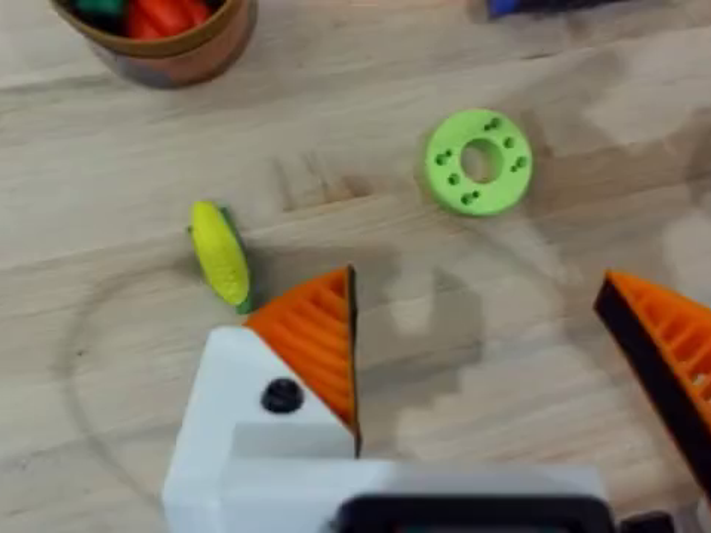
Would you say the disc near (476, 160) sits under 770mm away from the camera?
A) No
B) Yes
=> B)
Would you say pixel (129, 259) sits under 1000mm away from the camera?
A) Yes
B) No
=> A)
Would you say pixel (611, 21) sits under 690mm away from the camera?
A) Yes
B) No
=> A)
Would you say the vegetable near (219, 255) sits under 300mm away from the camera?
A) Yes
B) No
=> B)
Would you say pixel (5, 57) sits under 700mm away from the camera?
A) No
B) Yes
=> B)
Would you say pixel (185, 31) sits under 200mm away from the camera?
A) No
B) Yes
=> A)
